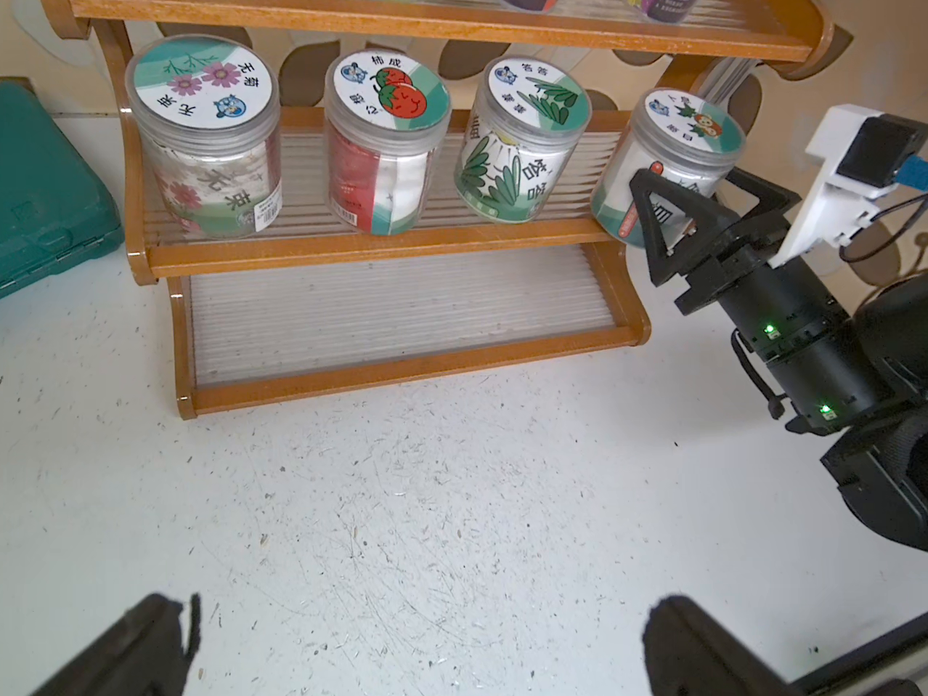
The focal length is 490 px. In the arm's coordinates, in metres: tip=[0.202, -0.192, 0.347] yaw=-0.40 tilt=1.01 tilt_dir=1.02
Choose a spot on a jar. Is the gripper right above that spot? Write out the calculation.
Jar: at (200, 86)
Going straight down, the gripper lands at: (315, 641)
Error right in the picture ≈ -0.107 m
Error up in the picture ≈ 0.258 m
Picture right, in the arm's axes = (cos(yaw), sin(yaw)) = (cos(-0.40), sin(-0.40)) = (0.921, -0.389)
Picture up, in the arm's axes = (-sin(yaw), cos(yaw)) = (0.389, 0.921)
Move = error right · picture right + error up · picture up = -0.107 · (0.921, -0.389) + 0.258 · (0.389, 0.921) = (0.002, 0.279) m
Target = tip + move = (0.202, -0.192) + (0.002, 0.279) = (0.204, 0.087) m
Distance to move = √(0.002² + 0.279²) = 0.279 m
Lined up (within 0.02 m)? 0.279 ≥ 0.02, so no
